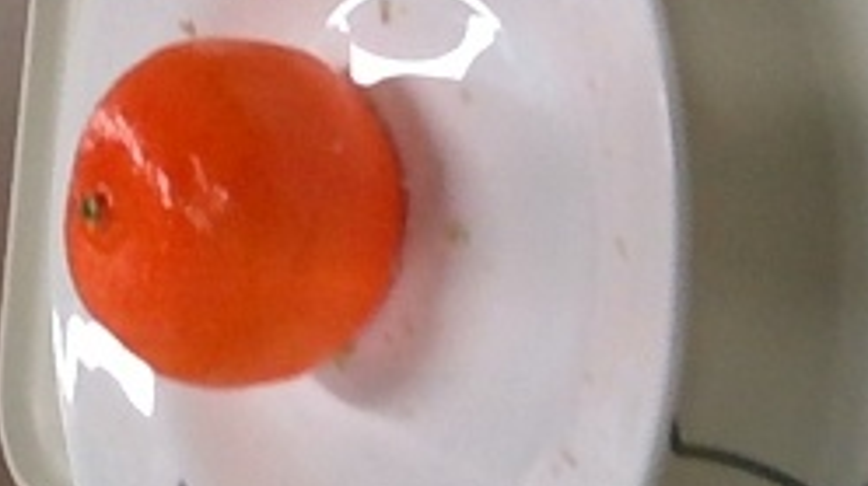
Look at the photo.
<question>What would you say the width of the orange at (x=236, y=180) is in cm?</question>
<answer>6.7 cm</answer>
